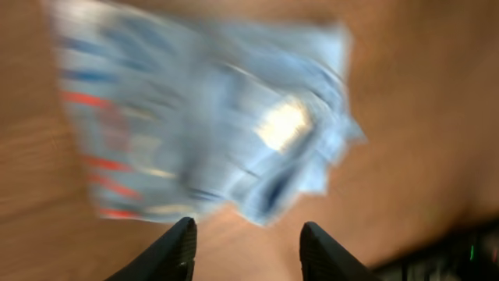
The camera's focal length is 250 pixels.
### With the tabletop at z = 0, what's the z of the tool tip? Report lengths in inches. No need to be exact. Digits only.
6

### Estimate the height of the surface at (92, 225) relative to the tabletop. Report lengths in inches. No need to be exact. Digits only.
0

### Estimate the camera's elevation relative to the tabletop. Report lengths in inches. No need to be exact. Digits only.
9

